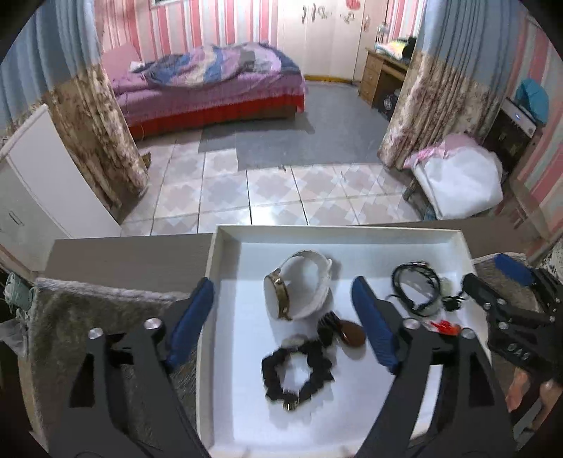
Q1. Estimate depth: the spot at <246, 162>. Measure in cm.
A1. 149.3

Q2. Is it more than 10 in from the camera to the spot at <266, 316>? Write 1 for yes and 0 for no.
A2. 0

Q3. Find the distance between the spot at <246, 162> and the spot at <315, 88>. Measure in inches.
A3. 73.8

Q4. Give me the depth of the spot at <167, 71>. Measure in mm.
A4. 1362

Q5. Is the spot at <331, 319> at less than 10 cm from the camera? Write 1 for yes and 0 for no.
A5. 0

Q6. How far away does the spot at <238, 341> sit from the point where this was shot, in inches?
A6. 7.4

